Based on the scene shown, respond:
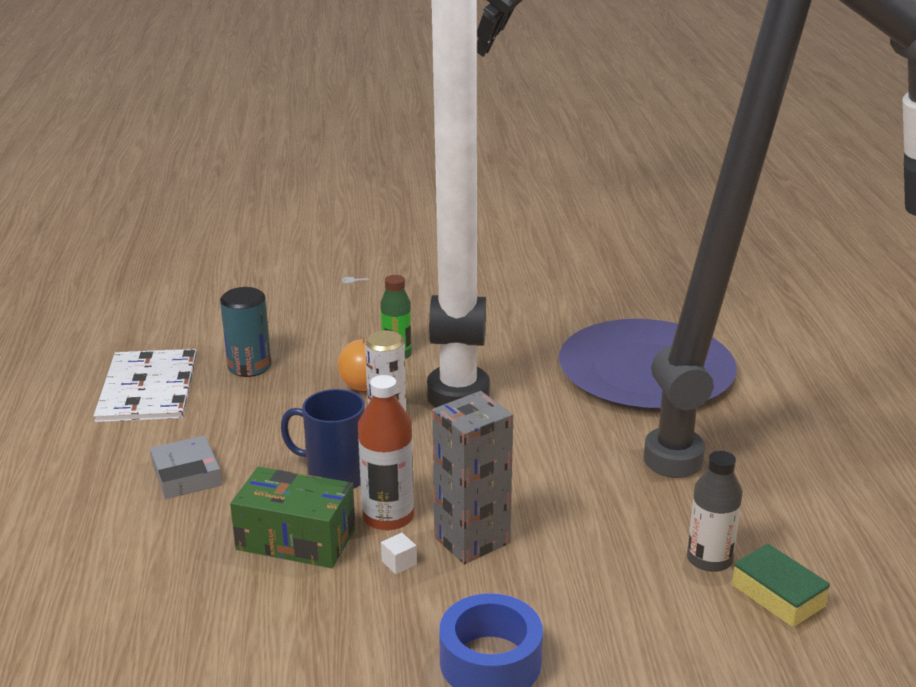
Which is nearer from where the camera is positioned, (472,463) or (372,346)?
(472,463)

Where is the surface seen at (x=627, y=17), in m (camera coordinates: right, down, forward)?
(0.510, -0.980, 3.610)

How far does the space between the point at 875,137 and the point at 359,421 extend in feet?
5.679

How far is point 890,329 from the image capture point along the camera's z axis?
1.921m

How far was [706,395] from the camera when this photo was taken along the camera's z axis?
1.520 m

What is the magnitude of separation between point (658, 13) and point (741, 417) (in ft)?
7.384

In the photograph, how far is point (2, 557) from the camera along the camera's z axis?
1.436 metres

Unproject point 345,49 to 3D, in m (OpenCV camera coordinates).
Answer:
(-0.310, -0.809, 3.312)

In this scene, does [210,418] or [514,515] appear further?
[210,418]

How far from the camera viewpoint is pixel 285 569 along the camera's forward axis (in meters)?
1.416

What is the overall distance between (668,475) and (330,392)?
0.453 metres

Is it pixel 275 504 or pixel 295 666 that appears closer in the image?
pixel 295 666

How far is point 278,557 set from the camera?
4.700ft

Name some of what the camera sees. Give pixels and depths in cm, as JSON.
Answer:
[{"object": "plate", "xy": [628, 358], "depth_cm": 183.5}, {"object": "bottle", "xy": [715, 514], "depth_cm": 137.0}]

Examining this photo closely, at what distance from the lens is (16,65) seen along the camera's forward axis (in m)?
3.195

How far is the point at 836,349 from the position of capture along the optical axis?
1.866m

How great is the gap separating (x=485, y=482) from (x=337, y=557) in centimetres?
20.3

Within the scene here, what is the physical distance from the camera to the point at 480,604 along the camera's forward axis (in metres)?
1.293
